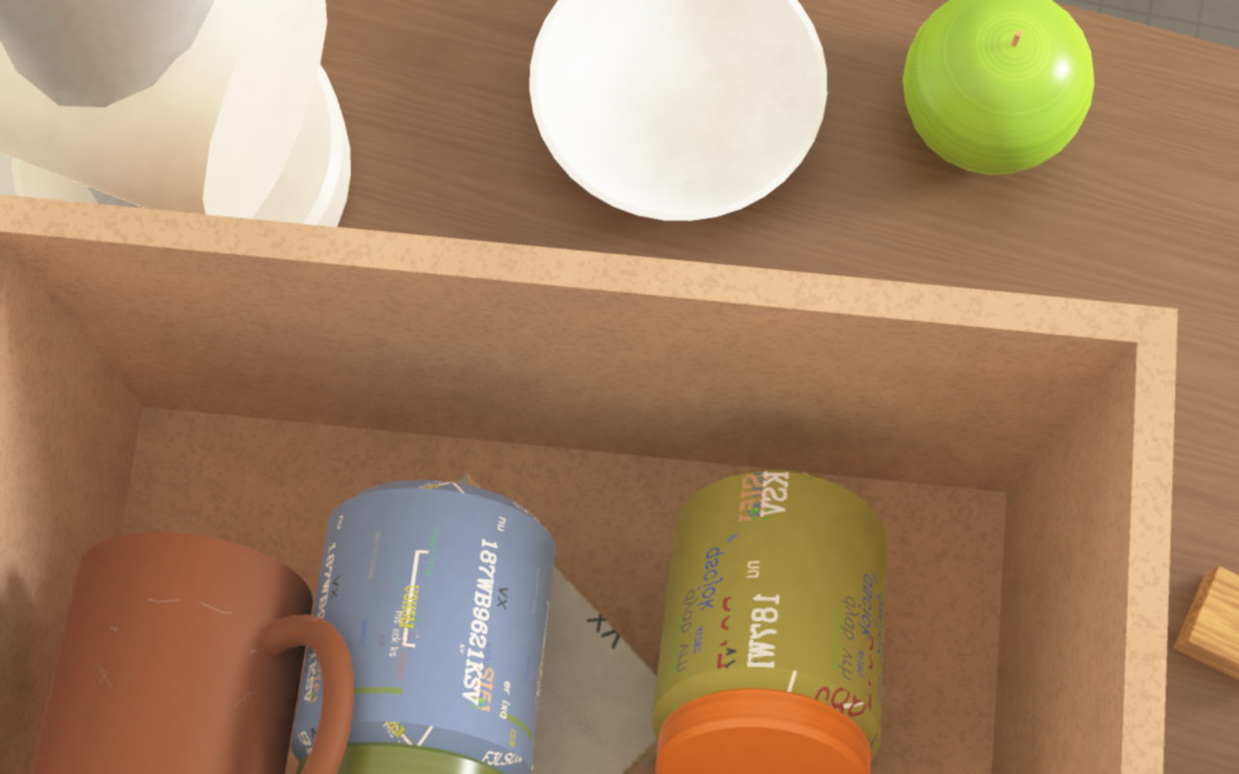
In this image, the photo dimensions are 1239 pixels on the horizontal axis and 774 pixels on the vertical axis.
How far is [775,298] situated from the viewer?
25.35 inches

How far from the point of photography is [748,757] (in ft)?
2.26

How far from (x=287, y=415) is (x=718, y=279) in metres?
0.27

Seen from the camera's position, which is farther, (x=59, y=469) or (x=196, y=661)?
(x=59, y=469)

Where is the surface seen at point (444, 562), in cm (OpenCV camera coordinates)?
(-5.7, 5.7, 68.0)

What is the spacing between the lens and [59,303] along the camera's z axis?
72.0 cm

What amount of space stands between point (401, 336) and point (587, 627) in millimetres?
129

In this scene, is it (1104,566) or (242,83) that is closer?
(1104,566)

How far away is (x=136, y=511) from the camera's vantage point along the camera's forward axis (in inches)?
33.32

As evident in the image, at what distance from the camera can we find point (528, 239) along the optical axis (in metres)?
0.88

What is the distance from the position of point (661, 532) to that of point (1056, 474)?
172 mm

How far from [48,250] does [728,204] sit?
300 mm

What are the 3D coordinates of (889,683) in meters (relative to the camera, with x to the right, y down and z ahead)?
(0.107, 0.118, 0.830)

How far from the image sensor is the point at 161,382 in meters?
0.81

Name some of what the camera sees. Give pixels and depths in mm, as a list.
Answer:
- bowl (679,100): 893 mm

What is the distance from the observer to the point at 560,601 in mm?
760

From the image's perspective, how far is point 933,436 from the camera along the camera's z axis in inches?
30.56

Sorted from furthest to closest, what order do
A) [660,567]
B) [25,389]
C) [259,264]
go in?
[660,567]
[25,389]
[259,264]
